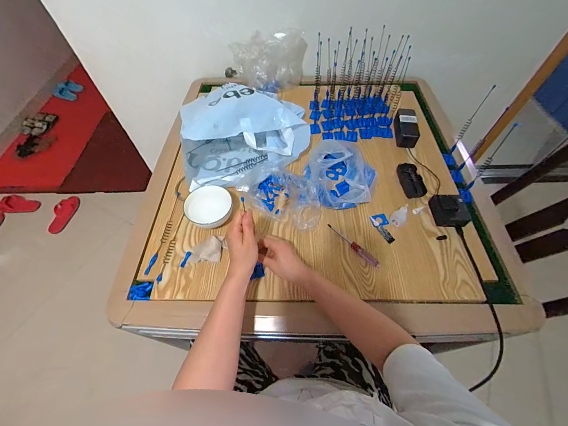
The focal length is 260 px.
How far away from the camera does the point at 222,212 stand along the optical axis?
609mm

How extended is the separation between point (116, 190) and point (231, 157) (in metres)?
1.357

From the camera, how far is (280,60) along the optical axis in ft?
3.028

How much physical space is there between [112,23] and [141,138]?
0.514 metres

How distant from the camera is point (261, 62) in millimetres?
889

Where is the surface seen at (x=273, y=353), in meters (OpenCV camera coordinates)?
(-0.041, 0.573, 1.068)

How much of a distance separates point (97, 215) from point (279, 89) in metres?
1.472

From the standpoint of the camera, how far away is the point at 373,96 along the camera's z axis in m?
0.840

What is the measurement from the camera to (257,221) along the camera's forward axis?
65.8 cm

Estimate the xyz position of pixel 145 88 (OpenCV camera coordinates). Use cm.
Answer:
(-66.6, -60.3, 124.3)

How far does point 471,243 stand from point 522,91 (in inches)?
38.90

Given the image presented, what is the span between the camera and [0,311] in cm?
151.1

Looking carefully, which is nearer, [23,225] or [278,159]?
[278,159]

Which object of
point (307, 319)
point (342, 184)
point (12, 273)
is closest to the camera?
point (307, 319)

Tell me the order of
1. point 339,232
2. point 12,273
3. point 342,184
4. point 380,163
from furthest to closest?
point 12,273
point 380,163
point 342,184
point 339,232

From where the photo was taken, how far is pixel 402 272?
1.903 ft

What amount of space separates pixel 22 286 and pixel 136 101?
4.327 ft

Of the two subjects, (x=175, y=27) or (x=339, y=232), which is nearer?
(x=339, y=232)

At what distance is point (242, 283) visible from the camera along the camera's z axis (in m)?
0.440

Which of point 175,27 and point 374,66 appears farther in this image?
point 175,27

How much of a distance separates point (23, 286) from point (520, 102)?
2772mm

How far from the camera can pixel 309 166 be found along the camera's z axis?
2.283ft

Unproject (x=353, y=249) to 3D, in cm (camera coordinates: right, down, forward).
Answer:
(16.1, 8.5, 59.9)
